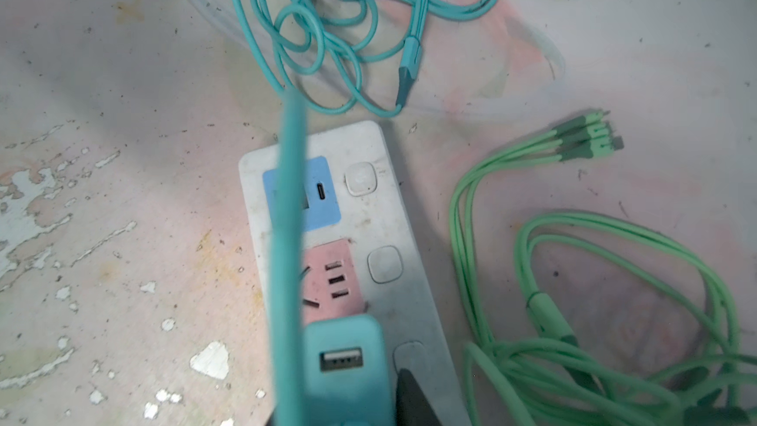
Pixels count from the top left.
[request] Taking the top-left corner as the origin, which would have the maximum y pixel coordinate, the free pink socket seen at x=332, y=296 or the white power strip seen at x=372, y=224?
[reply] the free pink socket
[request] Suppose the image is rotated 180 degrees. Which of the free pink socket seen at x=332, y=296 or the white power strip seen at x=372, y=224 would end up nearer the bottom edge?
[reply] the white power strip
